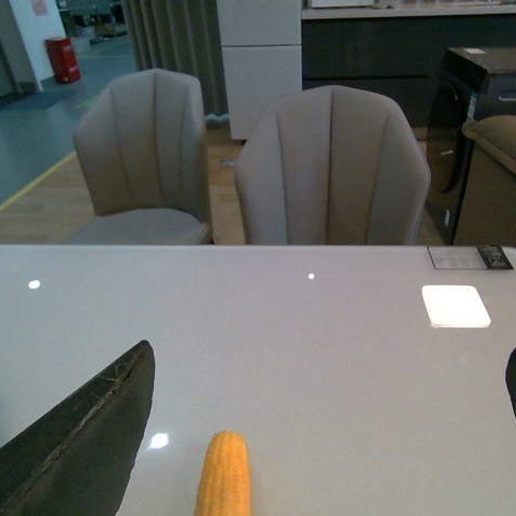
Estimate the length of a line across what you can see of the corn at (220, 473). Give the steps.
Actual size ≈ 4.3 cm
Opposite edges: (201, 473), (249, 473)
Apparent size = 249 − 201 = 48 px
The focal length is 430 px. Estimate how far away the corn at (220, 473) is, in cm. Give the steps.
Distance = focal length × actual size ÷ apparent size = 430 × 4.3 ÷ 48 = 38.5 cm
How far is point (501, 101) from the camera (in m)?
1.720
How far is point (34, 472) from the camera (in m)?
0.062
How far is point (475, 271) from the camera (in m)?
0.735
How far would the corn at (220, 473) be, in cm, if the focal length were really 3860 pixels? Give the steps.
Distance = focal length × actual size ÷ apparent size = 3860 × 4.3 ÷ 48 = 345.8 cm
